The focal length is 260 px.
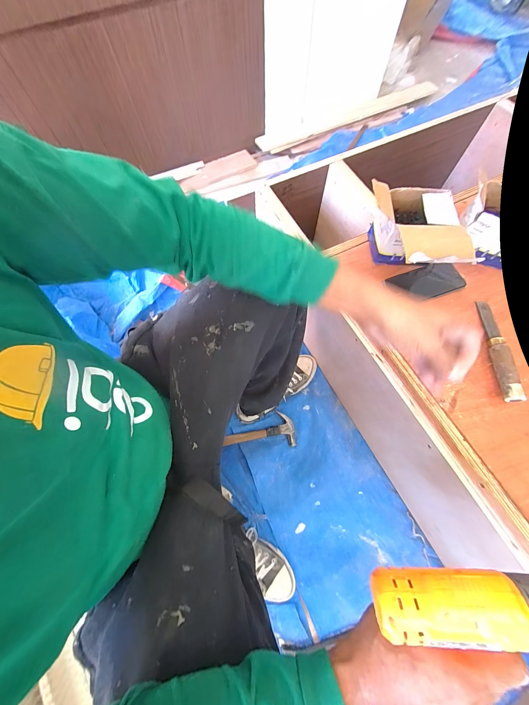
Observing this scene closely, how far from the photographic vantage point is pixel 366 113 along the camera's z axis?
46.64 inches

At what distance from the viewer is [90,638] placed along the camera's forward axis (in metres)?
0.331

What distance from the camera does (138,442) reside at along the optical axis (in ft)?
1.080

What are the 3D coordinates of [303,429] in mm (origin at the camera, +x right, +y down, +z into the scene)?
(113, 221, 760)

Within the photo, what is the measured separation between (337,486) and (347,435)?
13.6 centimetres

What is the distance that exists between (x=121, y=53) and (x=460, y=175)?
3.862 ft

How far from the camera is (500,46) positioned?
1351 mm

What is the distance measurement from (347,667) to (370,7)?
5.918 ft

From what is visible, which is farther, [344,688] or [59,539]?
[344,688]

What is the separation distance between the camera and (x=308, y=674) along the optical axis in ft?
0.829

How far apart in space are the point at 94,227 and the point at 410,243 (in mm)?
456

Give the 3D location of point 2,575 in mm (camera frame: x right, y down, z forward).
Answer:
(-166, 141, 168)

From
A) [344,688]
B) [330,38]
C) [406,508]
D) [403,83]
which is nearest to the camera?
[344,688]

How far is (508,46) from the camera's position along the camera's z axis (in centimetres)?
135.0

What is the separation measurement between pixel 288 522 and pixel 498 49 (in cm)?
238.3

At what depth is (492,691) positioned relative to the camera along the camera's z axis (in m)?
0.216

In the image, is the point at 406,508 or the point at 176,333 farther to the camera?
the point at 406,508

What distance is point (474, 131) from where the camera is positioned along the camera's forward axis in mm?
841

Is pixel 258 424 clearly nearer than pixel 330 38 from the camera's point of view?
Yes

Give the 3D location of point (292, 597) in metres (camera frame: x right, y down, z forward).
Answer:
(0.068, 0.588, 0.633)

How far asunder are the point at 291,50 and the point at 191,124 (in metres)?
0.443

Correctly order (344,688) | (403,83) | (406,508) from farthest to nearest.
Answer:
(403,83) > (406,508) > (344,688)

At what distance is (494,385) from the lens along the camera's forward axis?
0.466m
